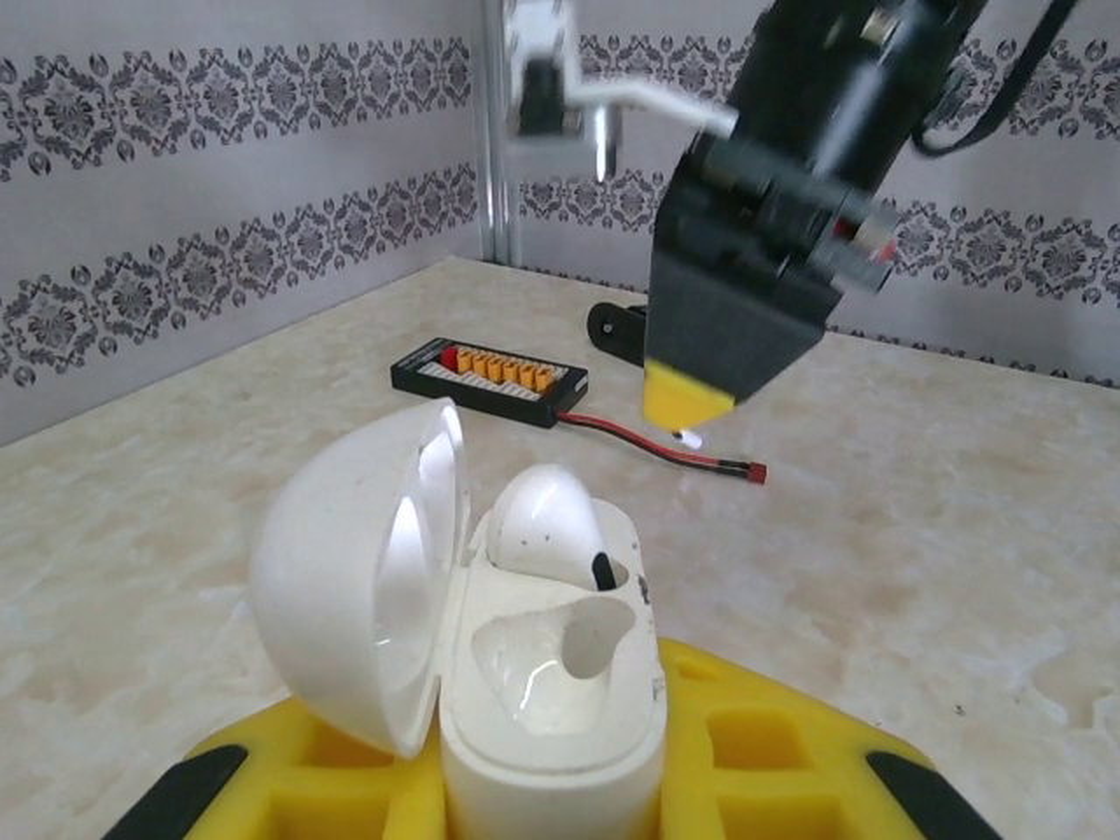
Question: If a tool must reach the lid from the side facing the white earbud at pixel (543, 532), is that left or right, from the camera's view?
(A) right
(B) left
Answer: (A) right

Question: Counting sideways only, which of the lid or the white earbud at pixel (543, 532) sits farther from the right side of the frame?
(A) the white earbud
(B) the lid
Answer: (B) the lid

